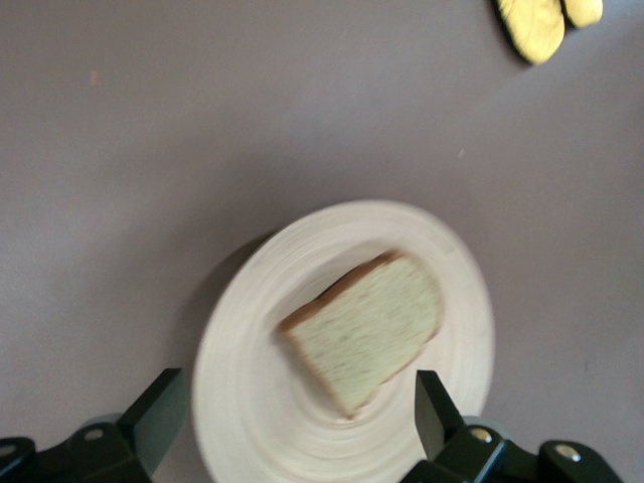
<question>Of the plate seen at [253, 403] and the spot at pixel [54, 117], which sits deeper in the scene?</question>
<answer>the plate seen at [253, 403]</answer>
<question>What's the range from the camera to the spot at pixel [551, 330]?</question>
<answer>~52.3 cm</answer>
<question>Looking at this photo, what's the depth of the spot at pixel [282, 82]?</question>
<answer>~34.6 cm</answer>
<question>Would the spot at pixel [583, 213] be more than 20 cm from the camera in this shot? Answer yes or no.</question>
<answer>yes</answer>
